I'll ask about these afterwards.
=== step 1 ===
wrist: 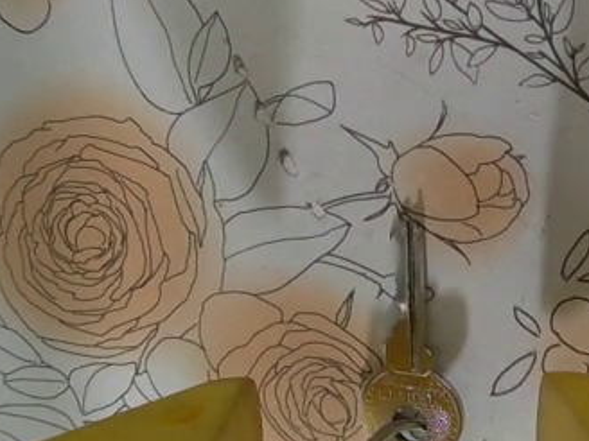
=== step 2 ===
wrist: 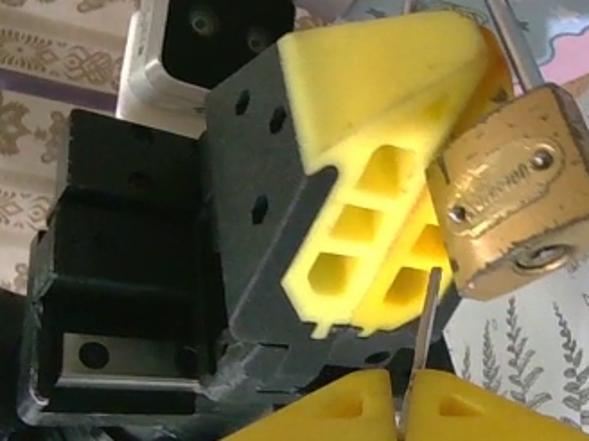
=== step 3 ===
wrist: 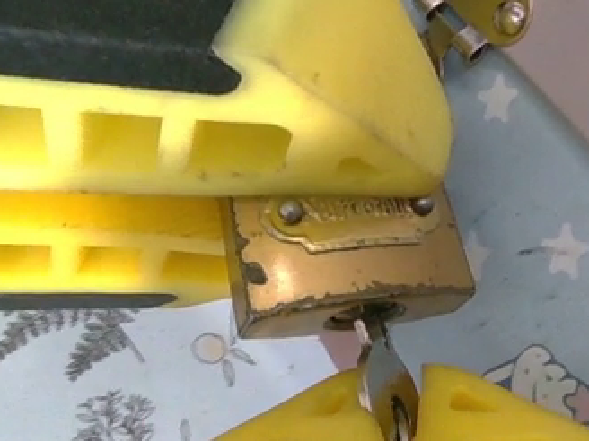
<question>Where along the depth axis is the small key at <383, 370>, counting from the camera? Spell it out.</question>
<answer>Nine centimetres</answer>
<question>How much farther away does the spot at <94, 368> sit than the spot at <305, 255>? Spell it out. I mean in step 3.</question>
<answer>Ten centimetres</answer>
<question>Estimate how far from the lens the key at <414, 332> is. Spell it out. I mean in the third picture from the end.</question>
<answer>Ten centimetres</answer>
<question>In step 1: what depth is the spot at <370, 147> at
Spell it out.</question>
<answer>Ten centimetres</answer>
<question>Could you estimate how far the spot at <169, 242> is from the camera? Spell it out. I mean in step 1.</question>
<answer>Eleven centimetres</answer>
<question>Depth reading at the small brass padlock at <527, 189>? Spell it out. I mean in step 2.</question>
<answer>Eleven centimetres</answer>
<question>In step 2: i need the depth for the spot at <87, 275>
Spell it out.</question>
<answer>Fifteen centimetres</answer>
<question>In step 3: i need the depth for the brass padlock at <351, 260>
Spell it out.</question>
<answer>Nine centimetres</answer>
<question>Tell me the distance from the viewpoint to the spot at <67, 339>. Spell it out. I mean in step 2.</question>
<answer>Fifteen centimetres</answer>
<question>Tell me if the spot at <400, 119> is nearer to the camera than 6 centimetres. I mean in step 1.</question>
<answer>No</answer>
